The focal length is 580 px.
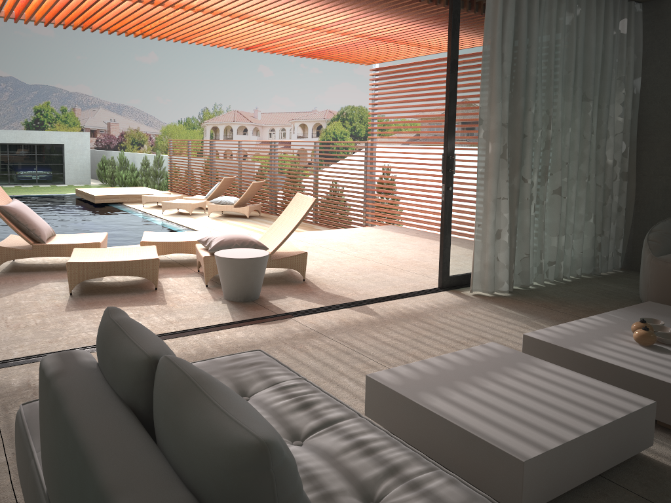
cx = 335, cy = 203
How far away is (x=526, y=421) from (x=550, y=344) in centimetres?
105

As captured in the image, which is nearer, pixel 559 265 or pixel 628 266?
pixel 559 265

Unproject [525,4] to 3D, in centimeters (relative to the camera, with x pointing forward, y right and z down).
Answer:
(518, 170, -178)

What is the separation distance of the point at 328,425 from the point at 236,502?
1.07 metres

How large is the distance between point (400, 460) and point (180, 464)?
0.87 m

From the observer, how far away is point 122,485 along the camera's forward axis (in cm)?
98

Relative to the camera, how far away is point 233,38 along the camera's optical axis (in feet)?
26.1

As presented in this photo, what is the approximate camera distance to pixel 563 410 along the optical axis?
240cm

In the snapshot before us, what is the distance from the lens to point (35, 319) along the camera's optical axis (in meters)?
4.35

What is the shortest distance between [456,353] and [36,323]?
3082 mm

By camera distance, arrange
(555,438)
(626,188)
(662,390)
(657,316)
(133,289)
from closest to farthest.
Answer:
(555,438) → (662,390) → (657,316) → (133,289) → (626,188)

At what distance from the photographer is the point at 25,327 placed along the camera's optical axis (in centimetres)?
415

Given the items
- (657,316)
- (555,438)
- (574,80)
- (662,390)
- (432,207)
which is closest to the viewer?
(555,438)

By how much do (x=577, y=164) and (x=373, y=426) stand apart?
4.68 metres

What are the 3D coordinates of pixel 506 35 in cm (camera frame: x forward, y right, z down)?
(512, 151, -148)

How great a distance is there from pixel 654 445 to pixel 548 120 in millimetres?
3502

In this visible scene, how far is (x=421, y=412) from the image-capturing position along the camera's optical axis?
7.96ft

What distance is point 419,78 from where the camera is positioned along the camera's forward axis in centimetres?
930

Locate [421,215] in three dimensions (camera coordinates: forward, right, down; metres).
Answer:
(9.45, 1.41, 0.21)

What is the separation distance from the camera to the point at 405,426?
2.52 metres

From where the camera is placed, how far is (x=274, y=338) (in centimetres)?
396

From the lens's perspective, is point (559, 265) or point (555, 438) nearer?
point (555, 438)

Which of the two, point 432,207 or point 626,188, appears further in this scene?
point 432,207
